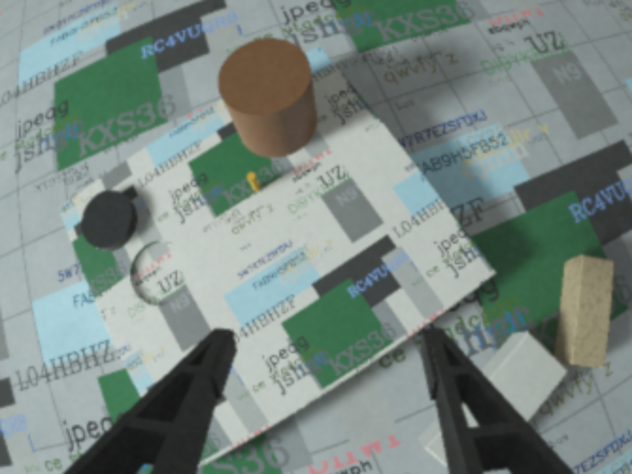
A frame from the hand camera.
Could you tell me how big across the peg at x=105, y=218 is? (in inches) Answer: about 1.4 inches
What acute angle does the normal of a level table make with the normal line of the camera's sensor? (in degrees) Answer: about 15°
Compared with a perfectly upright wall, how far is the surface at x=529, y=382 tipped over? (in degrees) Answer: about 90°
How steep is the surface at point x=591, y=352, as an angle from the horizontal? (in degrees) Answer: about 0°
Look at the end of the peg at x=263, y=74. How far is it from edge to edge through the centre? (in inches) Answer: about 1.9 inches
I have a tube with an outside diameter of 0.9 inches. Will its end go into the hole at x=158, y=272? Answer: yes
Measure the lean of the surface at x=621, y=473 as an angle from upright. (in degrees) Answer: about 90°
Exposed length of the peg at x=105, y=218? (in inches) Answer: about 0.3 inches
